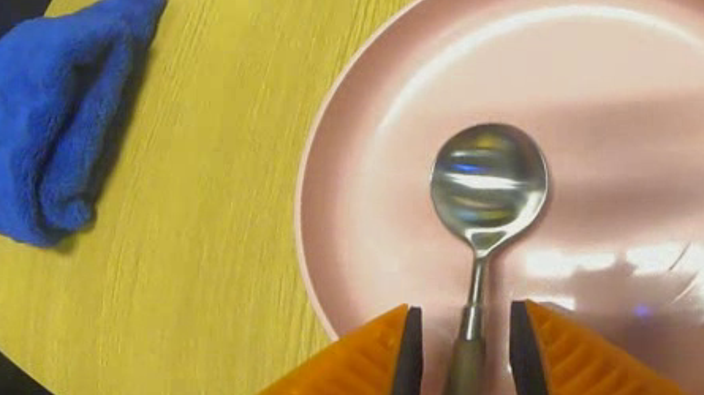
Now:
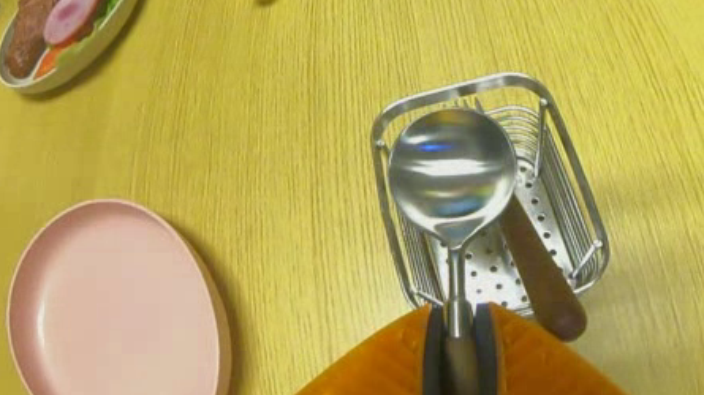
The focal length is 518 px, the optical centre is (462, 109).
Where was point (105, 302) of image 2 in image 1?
[522, 122]
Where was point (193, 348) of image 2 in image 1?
out of view
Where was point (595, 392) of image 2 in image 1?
on the gripper
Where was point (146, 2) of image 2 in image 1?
out of view
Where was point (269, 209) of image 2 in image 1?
out of view
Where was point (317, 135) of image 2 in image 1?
out of view
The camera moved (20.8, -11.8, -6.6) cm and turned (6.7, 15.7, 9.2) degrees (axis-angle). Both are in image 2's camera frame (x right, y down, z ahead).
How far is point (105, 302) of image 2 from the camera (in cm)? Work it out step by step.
In image 1: (522, 122)
Lens distortion: too large to triangulate
Depth: about 26.1 cm
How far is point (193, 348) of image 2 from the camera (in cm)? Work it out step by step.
In image 1: out of view, so can't triangulate
Depth: about 24.1 cm
